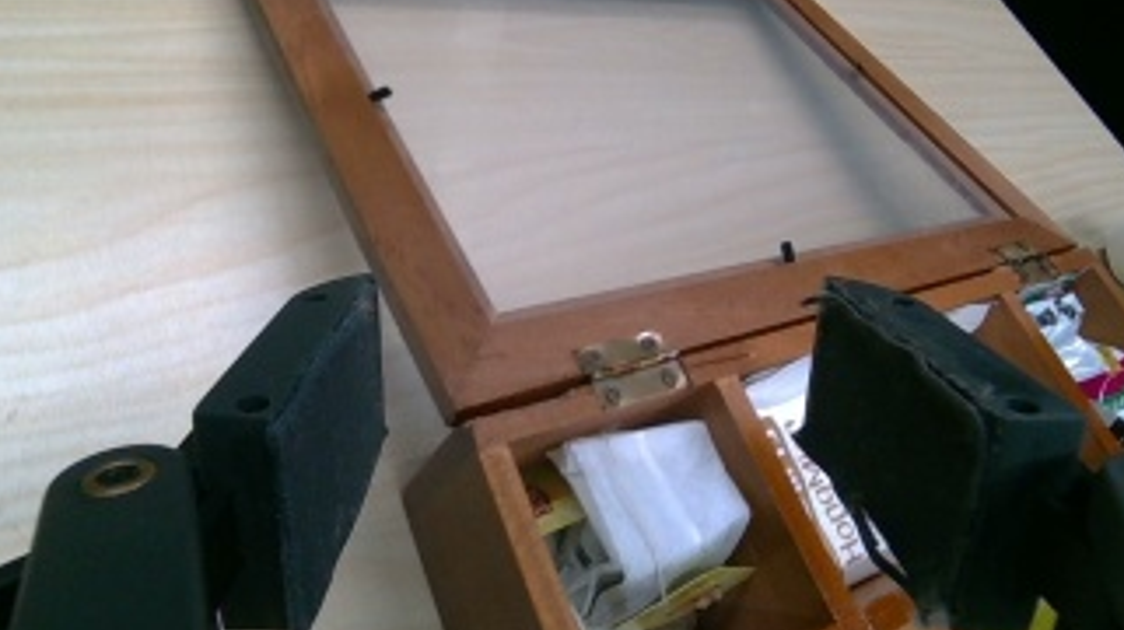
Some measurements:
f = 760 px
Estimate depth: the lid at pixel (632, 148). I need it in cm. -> 28 cm
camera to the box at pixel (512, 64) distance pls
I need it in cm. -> 28 cm
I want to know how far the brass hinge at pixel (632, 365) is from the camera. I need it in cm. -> 17 cm
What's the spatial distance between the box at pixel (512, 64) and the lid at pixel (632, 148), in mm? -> 54 mm
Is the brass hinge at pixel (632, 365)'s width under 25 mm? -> yes
